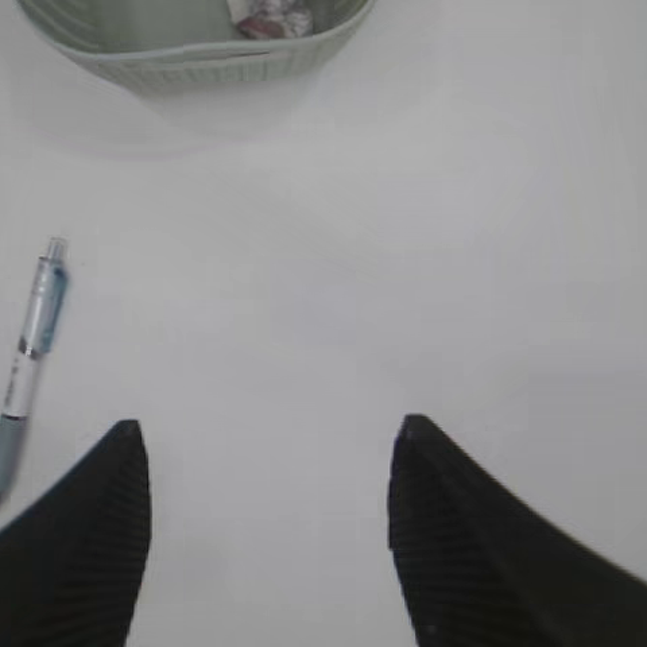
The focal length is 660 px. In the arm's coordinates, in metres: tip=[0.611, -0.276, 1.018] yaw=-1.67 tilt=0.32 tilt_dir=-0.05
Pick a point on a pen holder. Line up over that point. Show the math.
Pen holder: at (127, 27)
Going straight down, the gripper lands at: (265, 300)
Offset right in the image ≈ -0.070 m
Offset up in the image ≈ 0.141 m
Image right, in the arm's axes = (cos(yaw), sin(yaw)) = (cos(-1.67), sin(-1.67)) = (-0.099, -0.995)
Image up, in the arm's axes = (-sin(yaw), cos(yaw)) = (0.995, -0.099)
Move = offset right × image right + offset up × image up = -0.070 × (-0.099, -0.995) + 0.141 × (0.995, -0.099) = (0.147, 0.056) m
New position = tip + move = (0.611, -0.276) + (0.147, 0.056) = (0.758, -0.220) m
Distance to move = √(0.147² + 0.056²) = 0.157 m
Lined up before the move (within 0.02 m)? 0.157 ≥ 0.02, so no
